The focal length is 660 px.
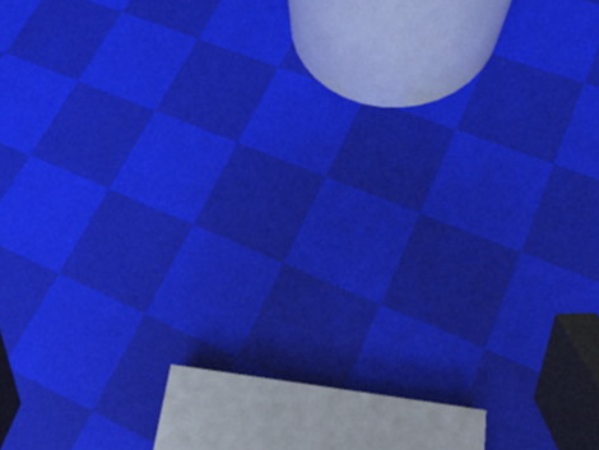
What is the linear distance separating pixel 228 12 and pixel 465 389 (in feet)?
0.553

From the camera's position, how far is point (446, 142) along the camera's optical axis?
23.8 centimetres

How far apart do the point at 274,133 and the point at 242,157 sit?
0.59 inches

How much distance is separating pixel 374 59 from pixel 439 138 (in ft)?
0.130

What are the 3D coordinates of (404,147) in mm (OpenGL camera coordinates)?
(38, 28, -238)

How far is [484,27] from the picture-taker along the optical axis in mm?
216

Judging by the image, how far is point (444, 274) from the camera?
0.220 metres

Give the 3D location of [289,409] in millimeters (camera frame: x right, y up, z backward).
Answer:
(-3, -54, -191)

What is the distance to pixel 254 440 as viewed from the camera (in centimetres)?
18.8

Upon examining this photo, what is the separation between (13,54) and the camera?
263mm

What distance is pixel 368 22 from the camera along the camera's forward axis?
0.203m

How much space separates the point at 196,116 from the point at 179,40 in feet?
0.119

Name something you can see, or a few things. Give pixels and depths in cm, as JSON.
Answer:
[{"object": "block", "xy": [323, 445], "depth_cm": 18.7}]

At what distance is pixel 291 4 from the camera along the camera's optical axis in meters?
0.234

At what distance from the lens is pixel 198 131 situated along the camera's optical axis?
0.245 meters
